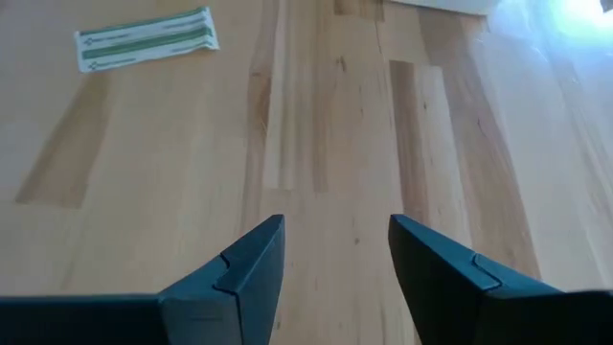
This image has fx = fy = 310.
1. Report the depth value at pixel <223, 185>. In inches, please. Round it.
About 7 inches from the camera.
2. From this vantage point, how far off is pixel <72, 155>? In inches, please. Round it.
I'd estimate 7 inches.
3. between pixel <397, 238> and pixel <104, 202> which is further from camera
Pixel <104, 202> is further.
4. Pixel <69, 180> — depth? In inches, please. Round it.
About 7 inches.
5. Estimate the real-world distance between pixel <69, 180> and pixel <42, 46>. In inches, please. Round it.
That's roughly 4 inches.
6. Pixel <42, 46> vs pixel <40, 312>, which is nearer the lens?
Pixel <40, 312> is the nearer one.
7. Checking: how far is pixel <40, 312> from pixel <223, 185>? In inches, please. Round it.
Roughly 6 inches in a straight line.
